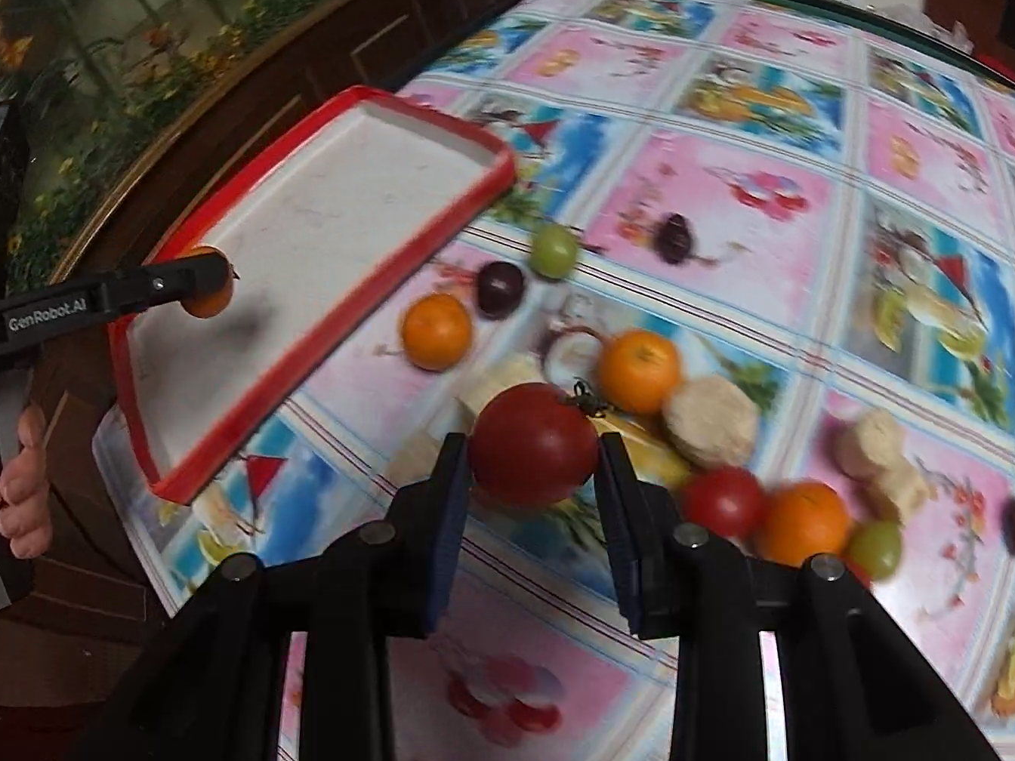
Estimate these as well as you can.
### With only the camera's flash lighting them and equally reflective surfaces, which should I tell someone will look dimmer, the dark plum or the red tomato at pixel (533, 444)?
the dark plum

### To make the centring error on the tray at pixel (324, 227) worse, should the camera be rotated left or right?
right

